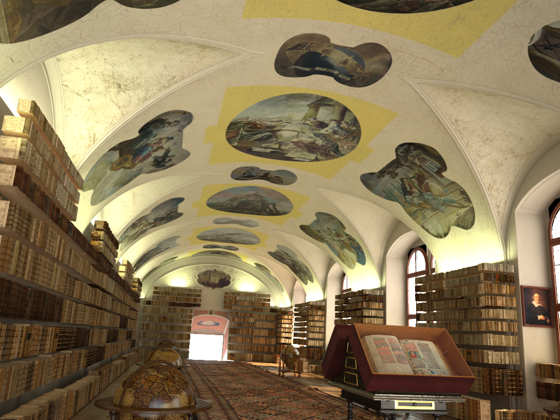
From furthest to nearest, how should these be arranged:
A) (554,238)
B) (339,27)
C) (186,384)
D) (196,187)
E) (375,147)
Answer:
(196,187)
(375,147)
(554,238)
(339,27)
(186,384)

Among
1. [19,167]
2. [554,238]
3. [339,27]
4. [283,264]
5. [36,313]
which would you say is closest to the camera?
[19,167]

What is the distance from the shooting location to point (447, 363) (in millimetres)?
5616

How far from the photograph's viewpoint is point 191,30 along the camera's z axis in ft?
27.8

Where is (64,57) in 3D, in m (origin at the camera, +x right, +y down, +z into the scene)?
(-4.04, -3.03, 9.07)

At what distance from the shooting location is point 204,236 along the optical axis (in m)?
28.9

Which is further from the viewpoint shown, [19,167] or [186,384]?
[19,167]

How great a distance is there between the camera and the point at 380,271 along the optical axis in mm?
20255

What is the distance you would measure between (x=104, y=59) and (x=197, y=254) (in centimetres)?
2702

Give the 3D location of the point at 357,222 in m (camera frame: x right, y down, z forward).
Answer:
(3.10, 0.10, 19.41)

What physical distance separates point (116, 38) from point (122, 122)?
3.06 metres

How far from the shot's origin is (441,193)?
45.4ft

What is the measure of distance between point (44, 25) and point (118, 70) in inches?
132

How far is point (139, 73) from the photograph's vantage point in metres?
9.79

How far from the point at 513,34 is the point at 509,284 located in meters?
6.63

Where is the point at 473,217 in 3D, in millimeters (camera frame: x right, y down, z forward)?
(5334, -49, 13340)

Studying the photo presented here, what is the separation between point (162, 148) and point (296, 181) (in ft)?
20.2

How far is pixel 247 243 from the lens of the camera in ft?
99.7

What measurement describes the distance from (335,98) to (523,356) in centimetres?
777

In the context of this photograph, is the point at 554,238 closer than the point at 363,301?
Yes

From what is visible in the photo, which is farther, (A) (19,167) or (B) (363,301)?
(B) (363,301)

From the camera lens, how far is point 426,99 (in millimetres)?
10936

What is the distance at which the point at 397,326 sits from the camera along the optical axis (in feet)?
19.8
